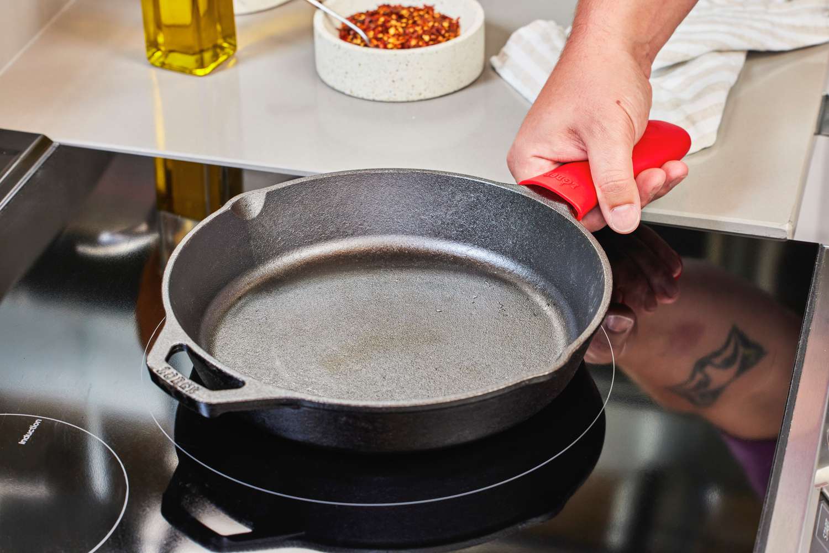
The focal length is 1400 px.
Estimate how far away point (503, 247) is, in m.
0.895
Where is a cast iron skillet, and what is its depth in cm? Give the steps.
Pixel: (391, 304)
Edges: (151, 350), (686, 151)
Span in the image = sqrt((686 - 151)^2 + (350 - 151)^2) = 571 px
Real span ≈ 34.5 cm
Distance = focal length * real span / span in the image = 1400 * 34.5 / 571 = 84.6 cm
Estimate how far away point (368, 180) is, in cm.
89.2
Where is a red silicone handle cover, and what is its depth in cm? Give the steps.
Pixel: (643, 158)
Edges: (518, 183), (687, 133)
Span in the image = sqrt((687 - 518)^2 + (183 - 133)^2) = 176 px
Real span ≈ 11.5 cm
Distance = focal length * real span / span in the image = 1400 * 11.5 / 176 = 91.5 cm
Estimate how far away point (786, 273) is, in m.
0.899
